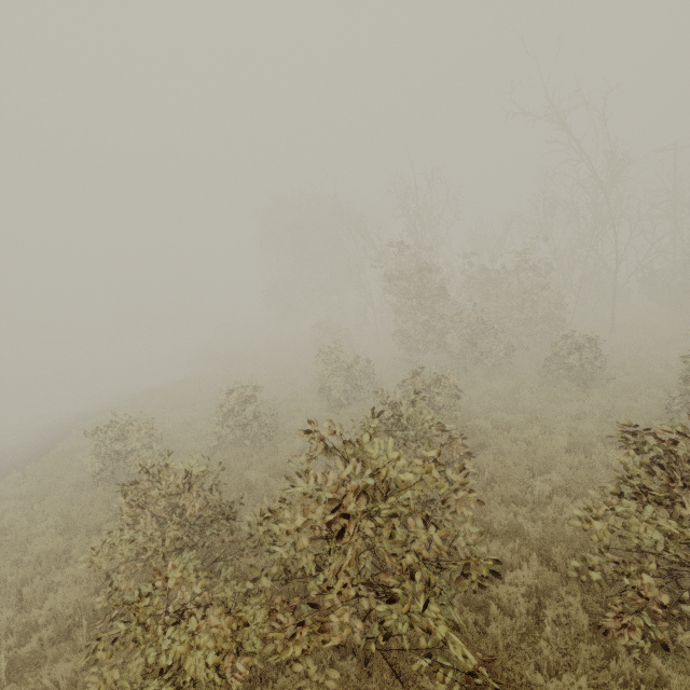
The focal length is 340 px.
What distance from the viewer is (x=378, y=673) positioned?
395 cm

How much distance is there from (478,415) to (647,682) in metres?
7.17

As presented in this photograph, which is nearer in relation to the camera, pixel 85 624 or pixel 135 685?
pixel 135 685

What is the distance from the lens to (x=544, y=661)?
412cm

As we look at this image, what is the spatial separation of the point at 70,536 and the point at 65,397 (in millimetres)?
20837

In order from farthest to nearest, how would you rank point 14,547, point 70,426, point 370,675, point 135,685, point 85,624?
point 70,426, point 14,547, point 85,624, point 370,675, point 135,685

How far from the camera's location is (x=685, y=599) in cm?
426

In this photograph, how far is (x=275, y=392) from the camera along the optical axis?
642 inches

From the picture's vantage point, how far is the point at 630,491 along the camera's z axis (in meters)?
4.54

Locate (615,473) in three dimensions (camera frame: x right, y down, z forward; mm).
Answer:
(3422, 1632, 4371)

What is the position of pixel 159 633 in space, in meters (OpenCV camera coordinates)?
(-1.68, 2.61, 3.12)

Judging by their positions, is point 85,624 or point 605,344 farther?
point 605,344

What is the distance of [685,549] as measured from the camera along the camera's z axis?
13.0 feet

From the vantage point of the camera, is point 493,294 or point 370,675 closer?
point 370,675

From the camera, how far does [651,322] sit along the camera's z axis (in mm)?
20656

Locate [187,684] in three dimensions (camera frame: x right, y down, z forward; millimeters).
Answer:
(-1356, 2910, 2961)

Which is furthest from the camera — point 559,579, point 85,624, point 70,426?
point 70,426

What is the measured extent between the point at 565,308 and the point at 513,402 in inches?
376

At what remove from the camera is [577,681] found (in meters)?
3.78

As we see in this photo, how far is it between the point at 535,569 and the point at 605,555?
1401 millimetres

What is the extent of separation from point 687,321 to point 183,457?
2561 cm
